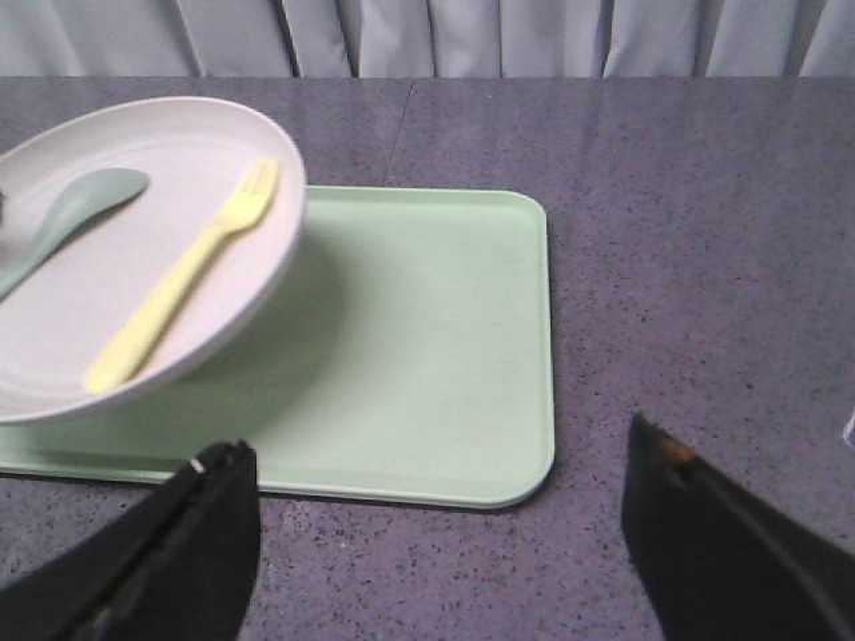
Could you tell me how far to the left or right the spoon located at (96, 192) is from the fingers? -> Probably 8.1 in to the left.
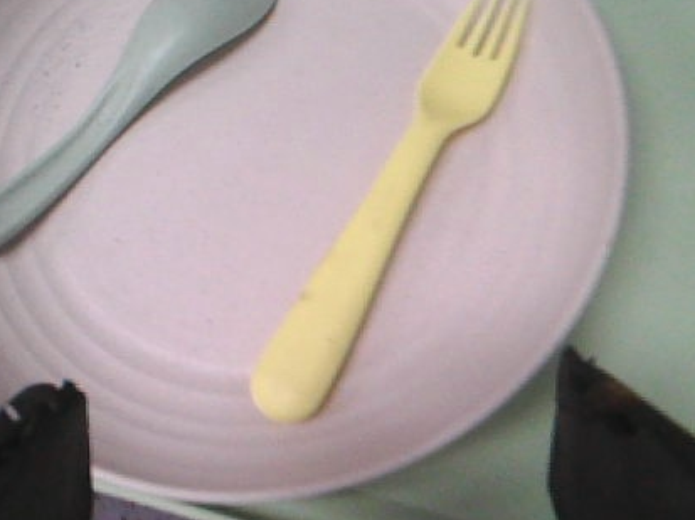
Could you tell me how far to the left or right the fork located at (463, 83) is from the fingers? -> Probably 2.0 in to the right.
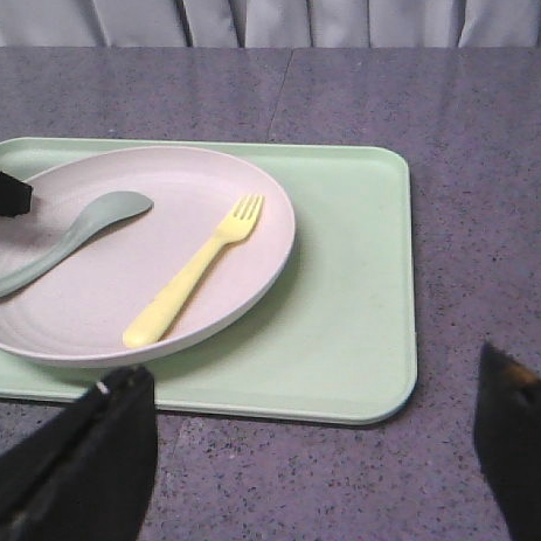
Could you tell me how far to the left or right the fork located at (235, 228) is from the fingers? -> Probably 2.1 in to the left.
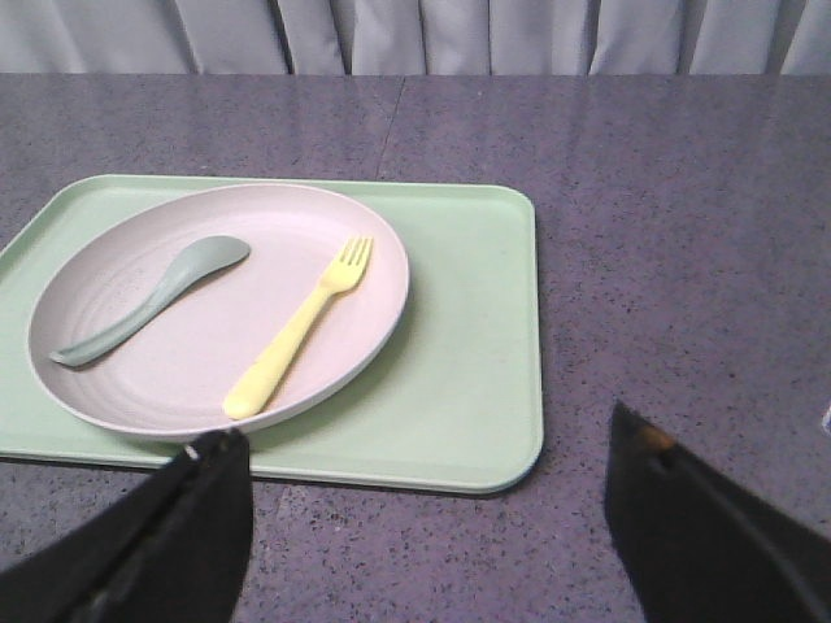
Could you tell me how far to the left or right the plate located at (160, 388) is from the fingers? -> Probably 5.8 in to the left.
